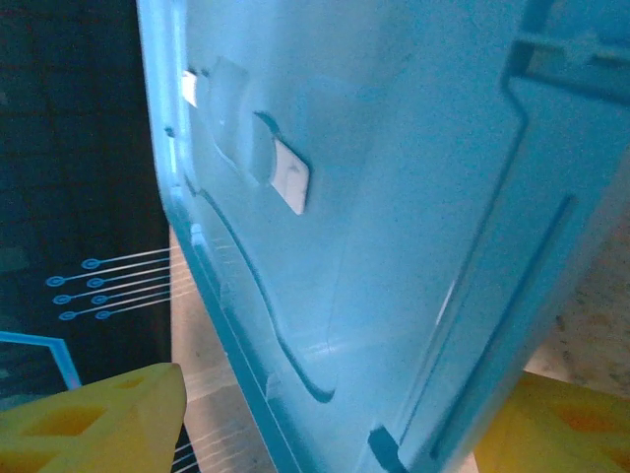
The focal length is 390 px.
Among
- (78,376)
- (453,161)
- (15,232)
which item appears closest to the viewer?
(453,161)

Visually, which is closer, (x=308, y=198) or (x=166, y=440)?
(x=166, y=440)

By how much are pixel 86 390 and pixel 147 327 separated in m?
0.578

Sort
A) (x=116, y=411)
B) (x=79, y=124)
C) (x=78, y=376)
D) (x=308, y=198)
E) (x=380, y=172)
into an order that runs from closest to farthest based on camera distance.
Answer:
(x=116, y=411) → (x=380, y=172) → (x=308, y=198) → (x=79, y=124) → (x=78, y=376)

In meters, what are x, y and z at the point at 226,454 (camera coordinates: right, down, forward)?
(-0.108, 0.258, 0.460)

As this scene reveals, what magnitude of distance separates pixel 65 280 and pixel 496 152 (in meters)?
0.503

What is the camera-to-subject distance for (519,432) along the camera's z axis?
0.223 ft

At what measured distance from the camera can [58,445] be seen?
0.190ft

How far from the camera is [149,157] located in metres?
0.388

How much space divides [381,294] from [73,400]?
9.2 cm

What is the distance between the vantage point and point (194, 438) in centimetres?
65.5

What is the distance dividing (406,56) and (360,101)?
0.075 feet

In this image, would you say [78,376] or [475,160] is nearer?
[475,160]

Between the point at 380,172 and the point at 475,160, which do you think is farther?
the point at 380,172

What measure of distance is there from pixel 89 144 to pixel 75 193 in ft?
0.192

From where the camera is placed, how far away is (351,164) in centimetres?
13.0

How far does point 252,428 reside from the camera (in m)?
0.337

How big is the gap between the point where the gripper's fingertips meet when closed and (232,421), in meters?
0.346

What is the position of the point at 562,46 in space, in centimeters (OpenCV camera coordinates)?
(4.2, -3.3, 6.6)

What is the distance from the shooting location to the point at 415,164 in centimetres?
10.4

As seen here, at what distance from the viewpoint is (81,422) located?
2.77 inches

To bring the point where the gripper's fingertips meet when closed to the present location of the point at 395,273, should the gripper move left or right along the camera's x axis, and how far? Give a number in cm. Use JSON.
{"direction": "right", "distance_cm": 2.4}

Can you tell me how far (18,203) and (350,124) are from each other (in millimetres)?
370

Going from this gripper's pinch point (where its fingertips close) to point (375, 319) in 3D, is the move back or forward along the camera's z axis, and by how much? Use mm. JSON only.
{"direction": "forward", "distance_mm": 46}

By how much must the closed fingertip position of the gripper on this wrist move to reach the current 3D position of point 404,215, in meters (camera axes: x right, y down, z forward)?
(0.024, -0.042, 0.021)

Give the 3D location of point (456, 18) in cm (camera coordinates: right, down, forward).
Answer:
(3.0, -4.8, 8.3)

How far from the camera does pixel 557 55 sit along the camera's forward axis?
0.067 metres
